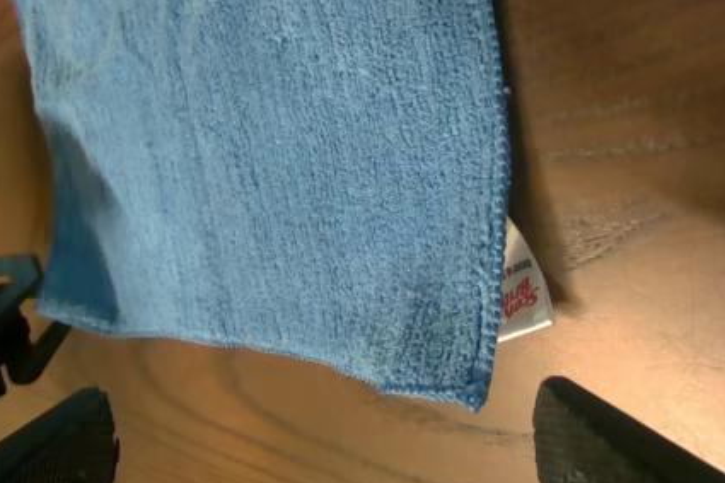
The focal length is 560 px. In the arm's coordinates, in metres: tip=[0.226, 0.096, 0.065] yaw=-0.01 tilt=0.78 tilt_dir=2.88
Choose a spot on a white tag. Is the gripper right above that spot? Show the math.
White tag: at (527, 302)
Going straight down, the gripper lands at: (491, 314)
Gap right in the image: about 0.004 m
Gap up in the image: about 0.000 m
Image right, in the arm's axes = (cos(yaw), sin(yaw)) = (cos(-0.01), sin(-0.01)) = (1.000, -0.010)
Image up, in the arm's axes = (-sin(yaw), cos(yaw)) = (0.010, 1.000)
Move = gap right * image right + gap up * image up = 0.004 * (1.000, -0.010) + 0.000 * (0.010, 1.000) = (0.004, 0.000) m
Goal = tip + move = (0.226, 0.096) + (0.004, 0.000) = (0.230, 0.096) m
Length of the move = sqrt(0.004^2 + 0.000^2) = 0.004 m
Lined up (within 0.02 m)? 0.004 < 0.02, so yes
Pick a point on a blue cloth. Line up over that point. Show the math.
Blue cloth: at (261, 50)
Going straight down, the gripper lands at: (491, 314)
Gap right in the image: about -0.101 m
Gap up in the image: about 0.067 m
Image right, in the arm's axes = (cos(yaw), sin(yaw)) = (cos(-0.01), sin(-0.01)) = (1.000, -0.010)
Image up, in the arm's axes = (-sin(yaw), cos(yaw)) = (0.010, 1.000)
Move = gap right * image right + gap up * image up = -0.101 * (1.000, -0.010) + 0.067 * (0.010, 1.000) = (-0.100, 0.068) m
Goal = tip + move = (0.226, 0.096) + (-0.100, 0.068) = (0.126, 0.164) m
Length of the move = sqrt((-0.100)^2 + 0.068^2) = 0.121 m
Already lined up (within 0.02 m)? 0.121 >= 0.02, so no
